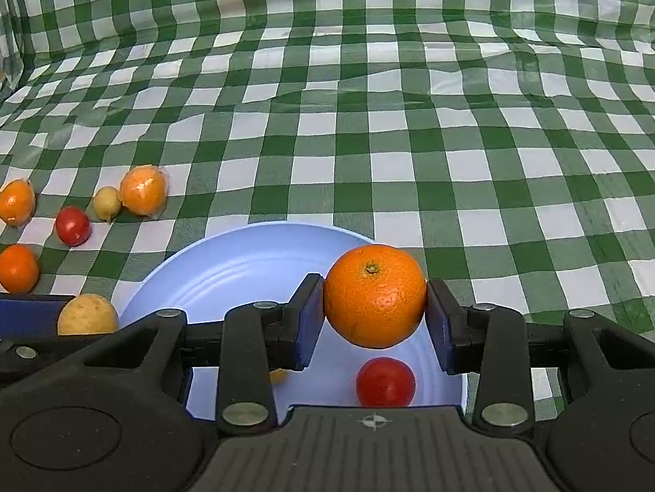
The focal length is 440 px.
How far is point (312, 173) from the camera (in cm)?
34.3
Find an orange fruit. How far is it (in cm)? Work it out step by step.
Location: (374, 289)
Opposite edges: (374, 244), (374, 348)
Span in pixels = 348 − 244 = 104 px
True span ≈ 3.3 cm
Distance from the camera = focal length × true span / span in pixels = 440 × 3.3 / 104 = 14.0 cm
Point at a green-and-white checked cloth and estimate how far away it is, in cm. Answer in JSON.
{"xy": [502, 33], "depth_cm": 50.3}
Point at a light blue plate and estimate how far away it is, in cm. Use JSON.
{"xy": [256, 262], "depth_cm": 27.6}
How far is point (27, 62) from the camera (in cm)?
48.5
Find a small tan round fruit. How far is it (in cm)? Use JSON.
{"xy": [86, 316], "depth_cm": 13.7}
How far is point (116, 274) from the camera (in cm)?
27.8
